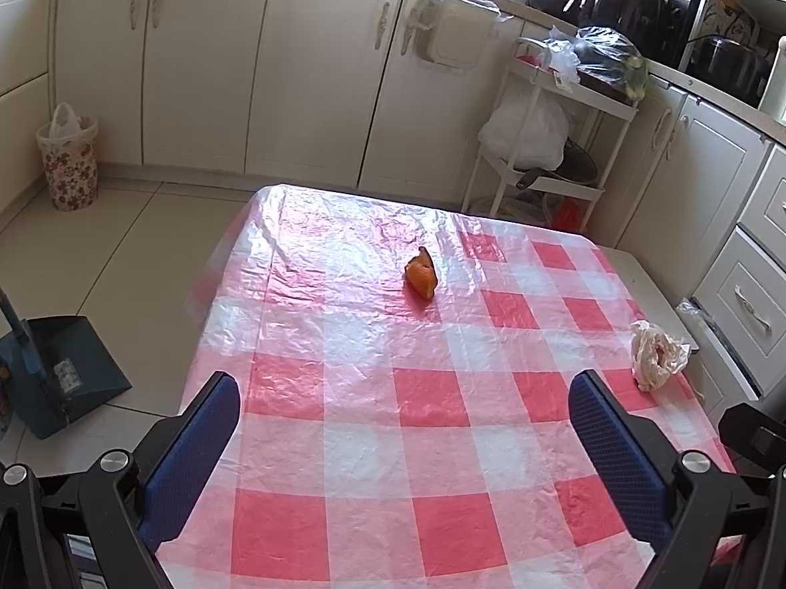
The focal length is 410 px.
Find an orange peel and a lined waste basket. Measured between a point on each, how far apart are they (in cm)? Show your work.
Orange peel: pixel (422, 274), depth: about 41.1 cm
Lined waste basket: pixel (68, 158), depth: about 89.3 cm
Offset across the image: about 106.5 cm
Depth offset = 89.3 - 41.1 = 48.2 cm
Distance = sqrt(offset across the image^2 + depth offset^2) = sqrt(106.5^2 + 48.2^2) = 116.9 cm
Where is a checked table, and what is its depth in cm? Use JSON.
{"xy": [405, 461], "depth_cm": 25.8}
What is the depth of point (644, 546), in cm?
21.5
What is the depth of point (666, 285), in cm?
93.4
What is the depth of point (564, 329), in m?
0.42
